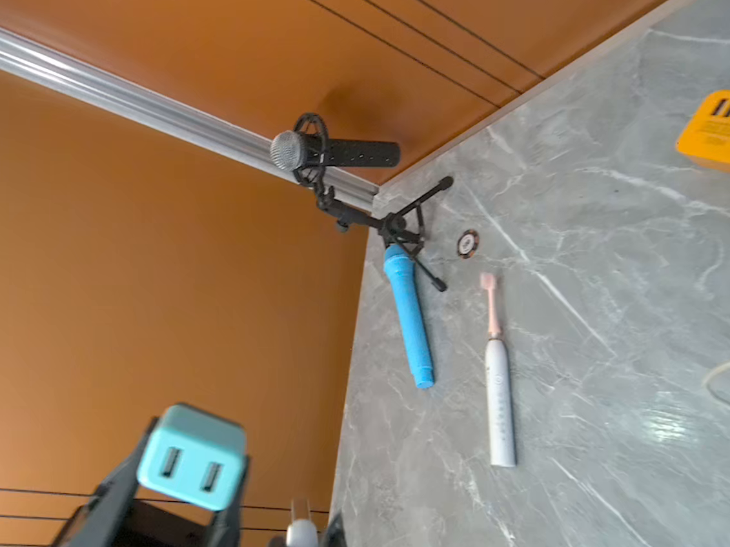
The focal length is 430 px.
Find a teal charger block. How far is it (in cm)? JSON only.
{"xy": [192, 464], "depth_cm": 18.1}
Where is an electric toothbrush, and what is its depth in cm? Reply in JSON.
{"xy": [497, 355], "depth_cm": 51.1}
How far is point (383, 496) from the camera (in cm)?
67.5
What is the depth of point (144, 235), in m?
0.768
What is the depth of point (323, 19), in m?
0.557
